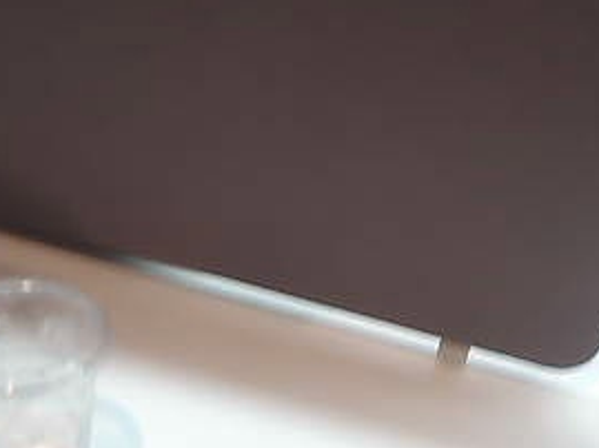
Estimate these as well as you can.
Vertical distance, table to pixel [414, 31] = 25.1 centimeters
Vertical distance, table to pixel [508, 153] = 18.6 centimeters
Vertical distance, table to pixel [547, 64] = 25.0 centimeters
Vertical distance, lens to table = 48.3 centimeters
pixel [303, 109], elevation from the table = 18.2 centimeters
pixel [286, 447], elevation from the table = 0.0 centimeters
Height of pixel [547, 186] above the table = 16.9 centimeters
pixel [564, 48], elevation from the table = 26.2 centimeters
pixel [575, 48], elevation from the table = 26.3 centimeters
